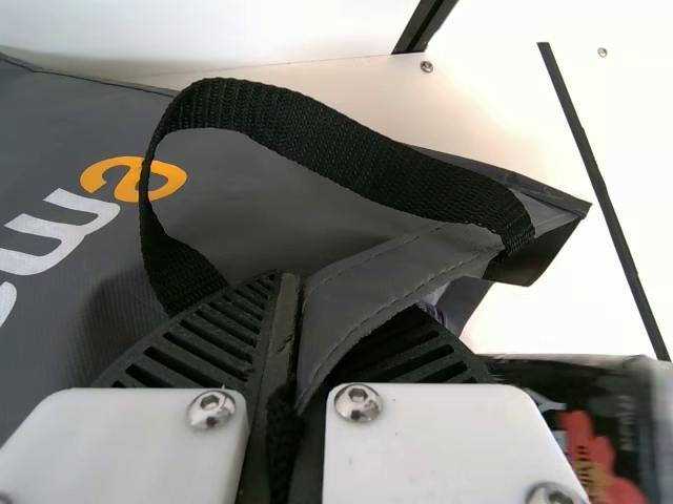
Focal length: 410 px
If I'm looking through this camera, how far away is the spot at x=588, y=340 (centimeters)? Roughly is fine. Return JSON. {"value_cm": 41}
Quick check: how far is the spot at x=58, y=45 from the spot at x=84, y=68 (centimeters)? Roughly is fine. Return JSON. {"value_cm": 3}
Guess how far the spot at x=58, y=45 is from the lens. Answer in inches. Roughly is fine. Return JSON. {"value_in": 12}
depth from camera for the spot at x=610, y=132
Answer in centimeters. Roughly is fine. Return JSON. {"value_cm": 48}
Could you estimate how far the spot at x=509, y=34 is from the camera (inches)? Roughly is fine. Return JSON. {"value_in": 18}
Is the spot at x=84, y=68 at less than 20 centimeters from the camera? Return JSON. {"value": false}
